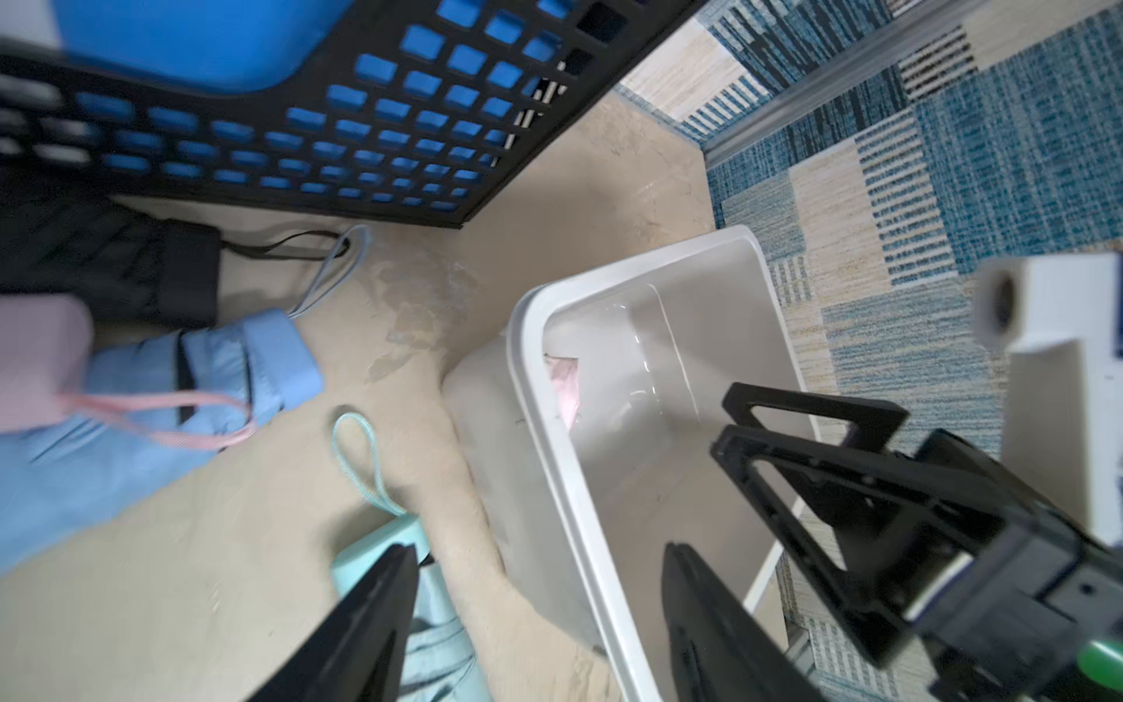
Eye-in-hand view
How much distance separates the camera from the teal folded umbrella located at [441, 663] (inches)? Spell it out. Nine inches.
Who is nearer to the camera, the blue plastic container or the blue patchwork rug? The blue plastic container.
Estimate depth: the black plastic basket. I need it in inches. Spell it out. Eight inches.
